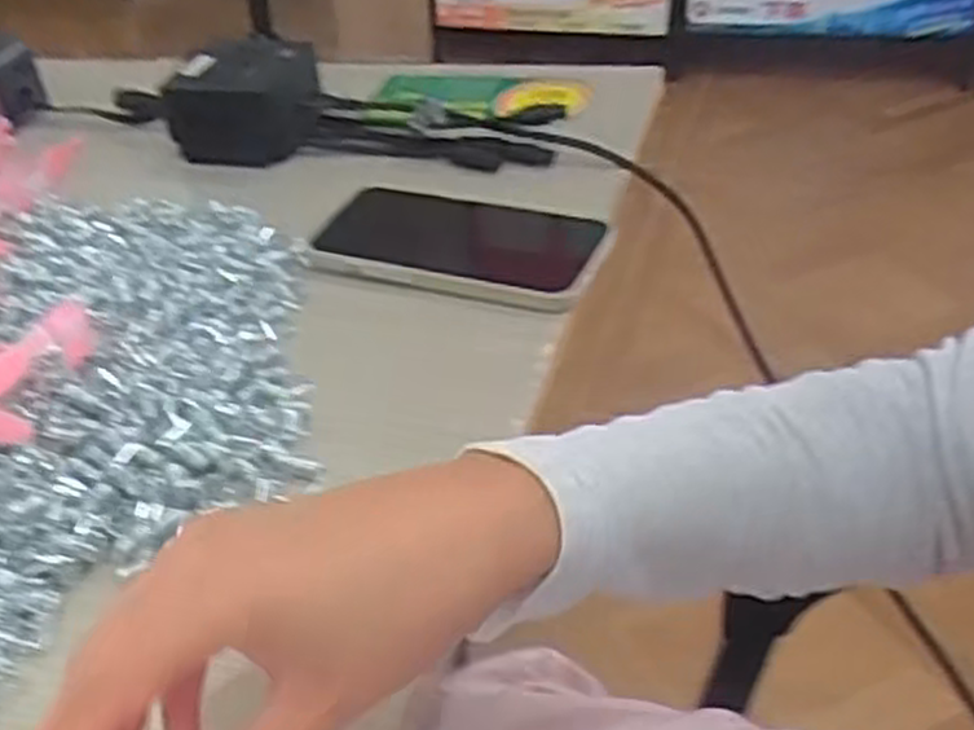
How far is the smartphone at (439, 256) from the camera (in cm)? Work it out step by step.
Edges: (325, 225), (592, 269)
Physical size across the line of sight ≈ 14.0 cm
Apparent size = √((592 − 325)² + (269 − 225)²) = 271 px
Focal length ≈ 1010 px
Depth = focal length × physical size / apparent size = 1010 × 14.0 / 271 = 52.2 cm
